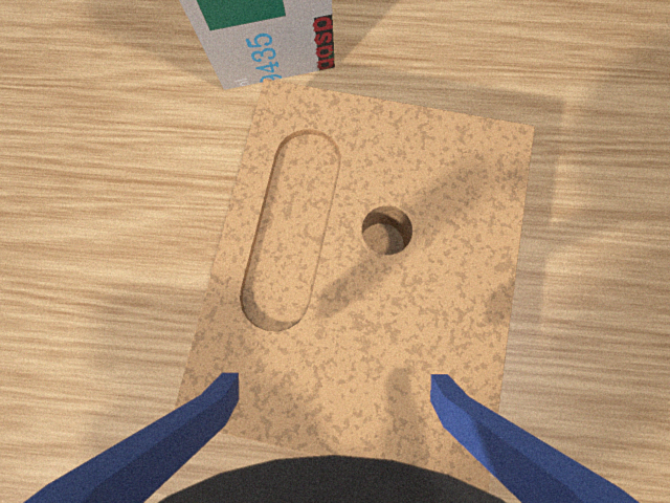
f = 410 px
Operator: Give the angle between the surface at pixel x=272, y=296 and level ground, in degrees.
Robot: approx. 0°
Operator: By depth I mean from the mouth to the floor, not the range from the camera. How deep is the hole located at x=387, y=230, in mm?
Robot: approx. 34 millimeters
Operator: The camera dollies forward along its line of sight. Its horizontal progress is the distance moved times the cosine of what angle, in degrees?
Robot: approx. 78°
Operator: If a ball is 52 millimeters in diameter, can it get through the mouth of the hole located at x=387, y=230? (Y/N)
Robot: N
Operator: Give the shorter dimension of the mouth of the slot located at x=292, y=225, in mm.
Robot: approx. 35 millimeters
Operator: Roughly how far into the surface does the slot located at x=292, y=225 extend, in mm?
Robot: approx. 6 millimeters
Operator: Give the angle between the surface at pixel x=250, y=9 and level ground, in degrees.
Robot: approx. 90°
